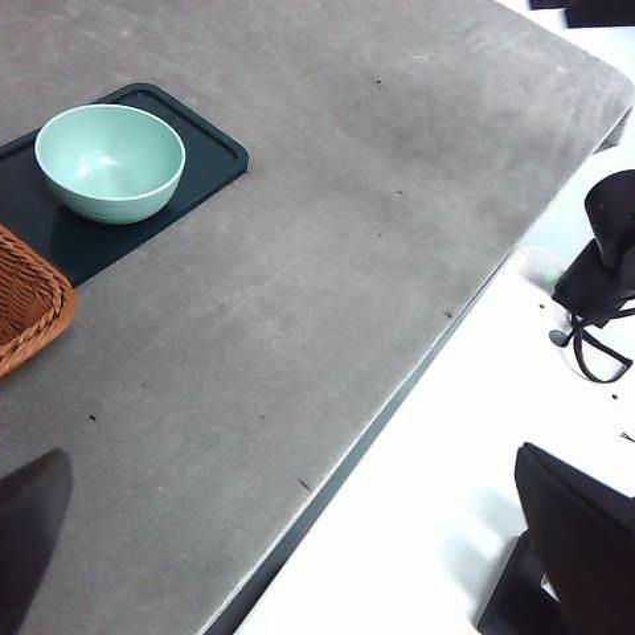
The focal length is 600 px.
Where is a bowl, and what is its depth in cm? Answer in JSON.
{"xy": [110, 159], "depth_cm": 55.9}
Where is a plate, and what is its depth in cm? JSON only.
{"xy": [200, 147], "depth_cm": 61.5}
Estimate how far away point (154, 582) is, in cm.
37.4
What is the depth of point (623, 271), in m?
0.50
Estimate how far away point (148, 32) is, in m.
0.72
